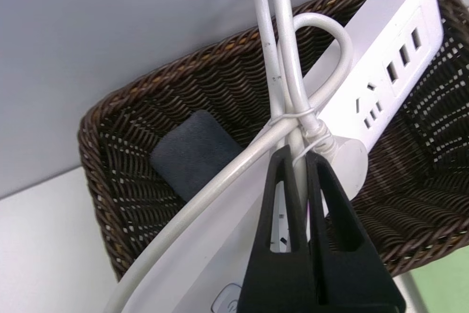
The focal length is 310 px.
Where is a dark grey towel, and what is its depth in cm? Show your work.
Location: (196, 149)
Opposite edges: (164, 179), (221, 126)
Apparent size = sqrt((221 - 164)**2 + (179 - 126)**2) = 78 px
True size ~ 6.5 cm
Distance from the camera = focal length * true size / apparent size = 310 * 6.5 / 78 = 25.8 cm
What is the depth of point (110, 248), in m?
0.212
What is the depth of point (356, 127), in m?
0.181
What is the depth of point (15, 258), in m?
0.338
